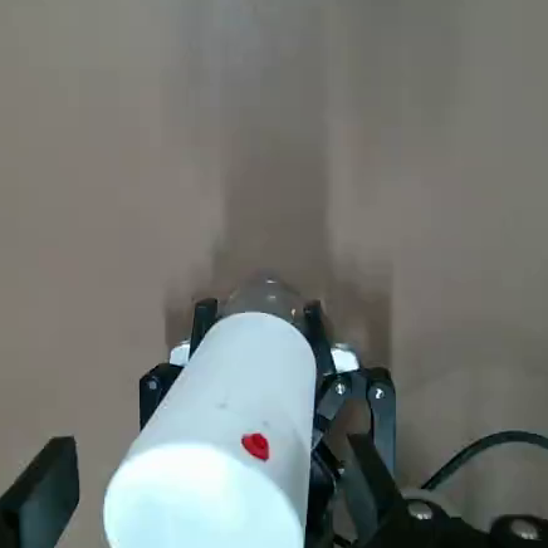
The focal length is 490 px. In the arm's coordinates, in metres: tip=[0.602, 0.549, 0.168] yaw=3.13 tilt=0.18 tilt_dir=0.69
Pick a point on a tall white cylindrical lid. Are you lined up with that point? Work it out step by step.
Tall white cylindrical lid: pixel (208, 490)
Spot straight below the gripper: (215, 440)
Error right in the image: about 0.002 m
Error up in the image: about -0.001 m
Image right, in the arm's axes = (cos(yaw), sin(yaw)) = (cos(3.13), sin(3.13)) = (-1.000, 0.012)
Image up, in the arm's axes = (-sin(yaw), cos(yaw)) = (-0.012, -1.000)
Move = error right * image right + error up * image up = 0.002 * (-1.000, 0.012) + (-0.001) * (-0.012, -1.000) = (-0.002, 0.001) m
Target = tip + move = (0.602, 0.549) + (-0.002, 0.001) = (0.600, 0.550) m
Length of the move = sqrt((-0.002)^2 + 0.001^2) = 0.002 m
Lined up (within 0.02 m)? 0.002 < 0.02, so yes
